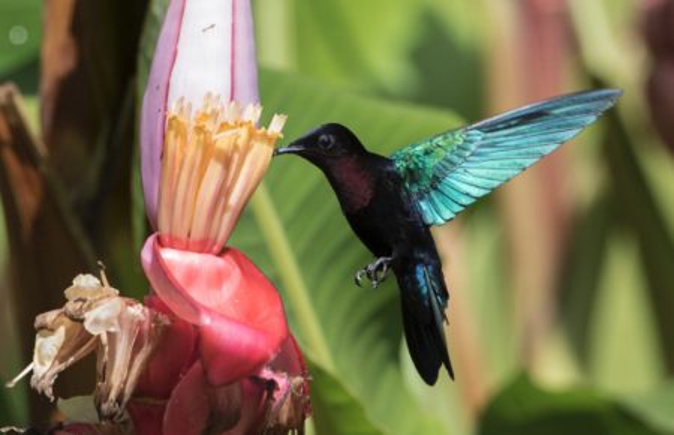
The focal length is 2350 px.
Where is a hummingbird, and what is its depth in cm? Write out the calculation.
Position in the image: (436, 197)
Edge pixels: (355, 275), (610, 89)
Span in pixels = sqrt((610 - 355)^2 + (275 - 89)^2) = 316 px
Real span ≈ 10.5 cm
Distance = focal length * real span / span in pixels = 2350 * 10.5 / 316 = 78.1 cm
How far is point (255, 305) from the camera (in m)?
0.784
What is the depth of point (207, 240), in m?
0.801
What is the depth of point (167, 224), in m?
0.797
